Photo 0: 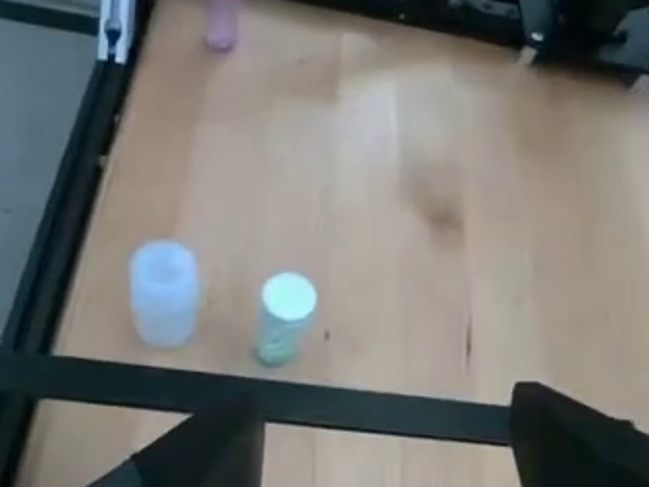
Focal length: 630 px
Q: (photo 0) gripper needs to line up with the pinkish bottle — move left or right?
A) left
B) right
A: A
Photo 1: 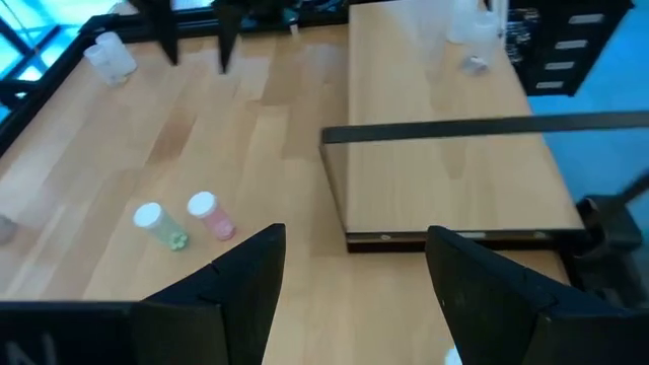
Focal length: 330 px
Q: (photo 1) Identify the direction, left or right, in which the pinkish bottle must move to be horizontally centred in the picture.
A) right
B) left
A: A
